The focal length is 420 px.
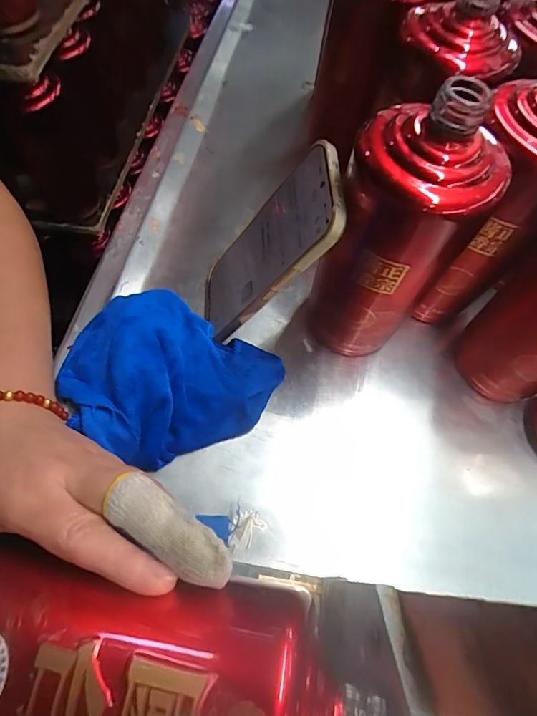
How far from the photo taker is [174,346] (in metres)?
0.307

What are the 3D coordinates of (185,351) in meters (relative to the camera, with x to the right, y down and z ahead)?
(-0.062, -0.005, 0.312)

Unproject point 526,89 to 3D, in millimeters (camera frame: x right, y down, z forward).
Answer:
(155, -161, 251)

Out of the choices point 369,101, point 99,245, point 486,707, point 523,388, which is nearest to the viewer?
point 486,707

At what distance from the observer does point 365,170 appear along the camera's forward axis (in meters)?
0.225

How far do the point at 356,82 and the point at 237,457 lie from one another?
338 mm

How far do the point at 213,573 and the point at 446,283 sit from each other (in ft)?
0.899

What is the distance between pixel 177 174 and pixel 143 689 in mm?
411

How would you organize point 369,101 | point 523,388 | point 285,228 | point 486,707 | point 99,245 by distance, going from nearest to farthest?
point 486,707 → point 285,228 → point 523,388 → point 369,101 → point 99,245

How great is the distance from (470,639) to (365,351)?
236mm

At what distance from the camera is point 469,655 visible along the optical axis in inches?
5.33

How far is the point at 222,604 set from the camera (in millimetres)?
169

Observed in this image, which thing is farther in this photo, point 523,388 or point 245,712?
point 523,388

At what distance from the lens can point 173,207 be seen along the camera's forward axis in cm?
40.4

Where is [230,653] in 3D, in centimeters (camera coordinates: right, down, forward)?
(-1.4, 11.3, 16.1)

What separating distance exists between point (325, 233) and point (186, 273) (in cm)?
17.4

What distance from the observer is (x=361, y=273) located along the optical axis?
0.868 ft

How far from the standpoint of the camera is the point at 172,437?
0.299 m

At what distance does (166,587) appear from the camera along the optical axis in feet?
0.543

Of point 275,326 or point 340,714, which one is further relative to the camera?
point 275,326

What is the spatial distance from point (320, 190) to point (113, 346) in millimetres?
174

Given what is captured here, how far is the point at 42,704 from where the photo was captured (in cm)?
14.5

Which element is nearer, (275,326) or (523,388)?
(523,388)
